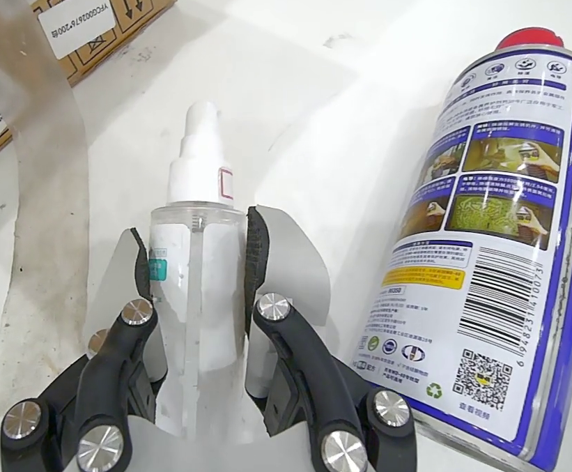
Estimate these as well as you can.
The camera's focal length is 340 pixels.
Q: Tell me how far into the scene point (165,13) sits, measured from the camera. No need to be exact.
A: 230 mm
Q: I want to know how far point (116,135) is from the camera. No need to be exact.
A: 190 mm
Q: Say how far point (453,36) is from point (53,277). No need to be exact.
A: 292 mm
